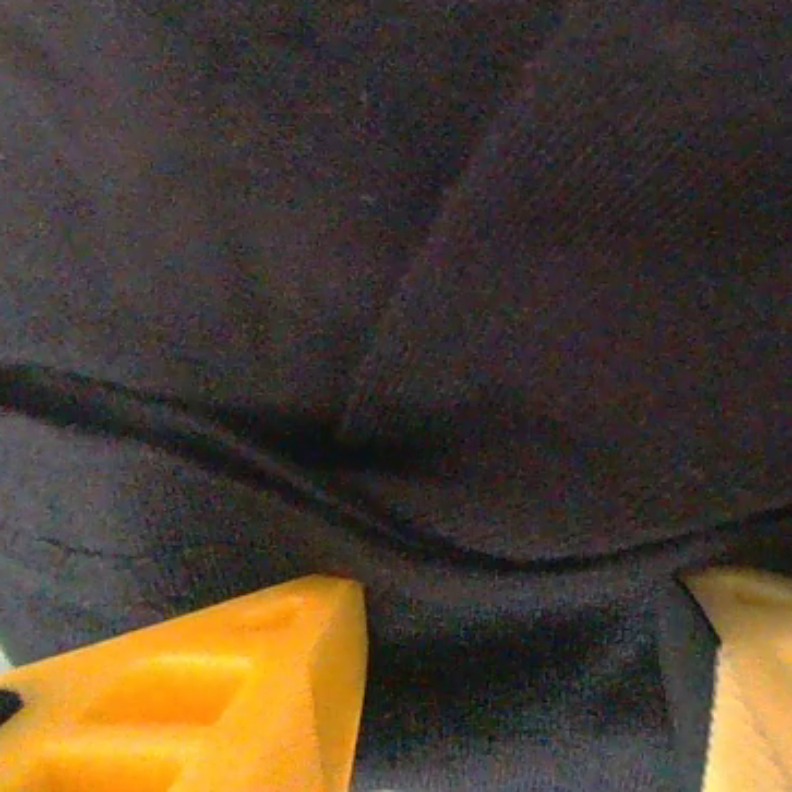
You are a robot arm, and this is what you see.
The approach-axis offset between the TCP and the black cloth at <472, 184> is 6 mm.
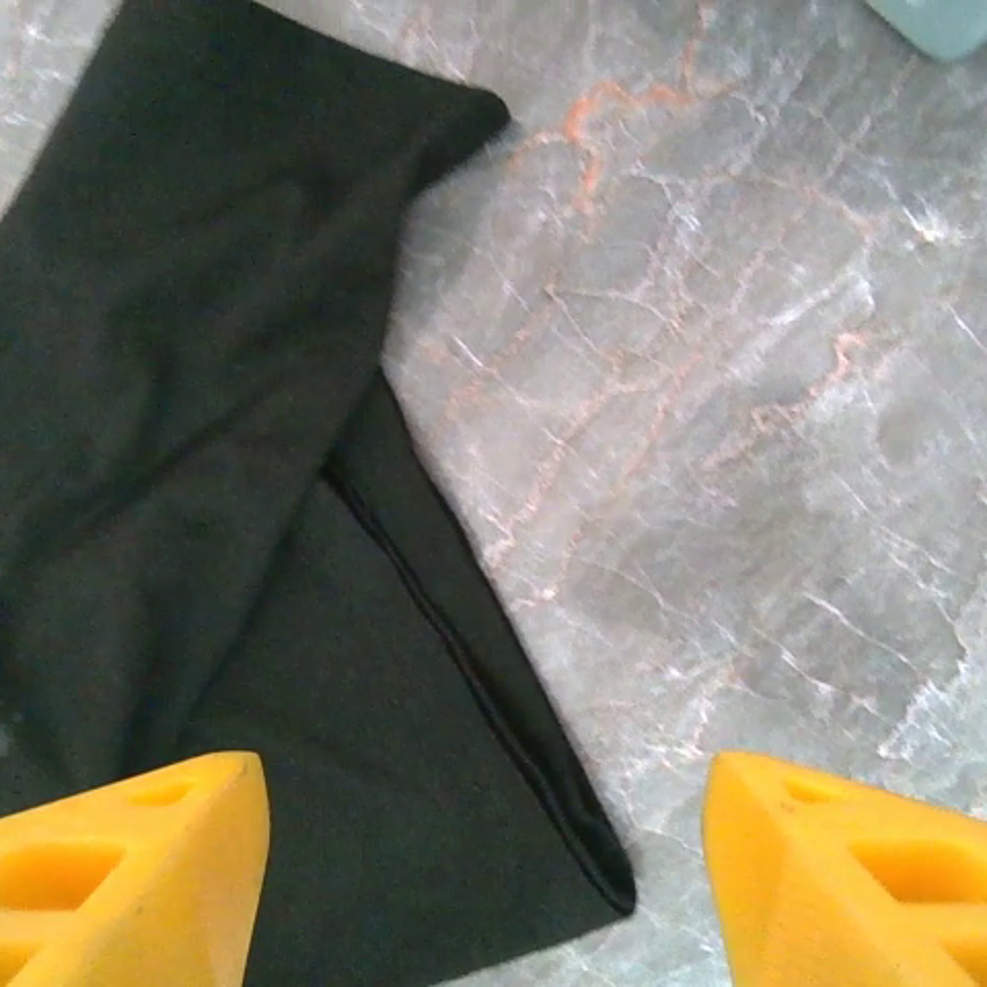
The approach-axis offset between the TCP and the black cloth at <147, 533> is 131 mm.
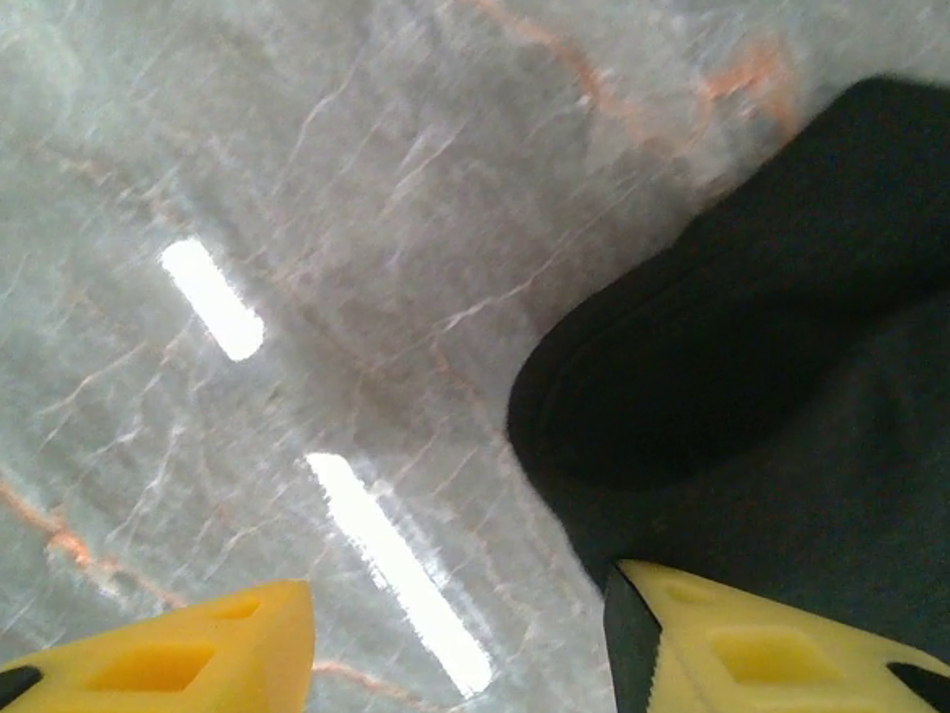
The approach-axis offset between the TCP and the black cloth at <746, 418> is 19 mm.
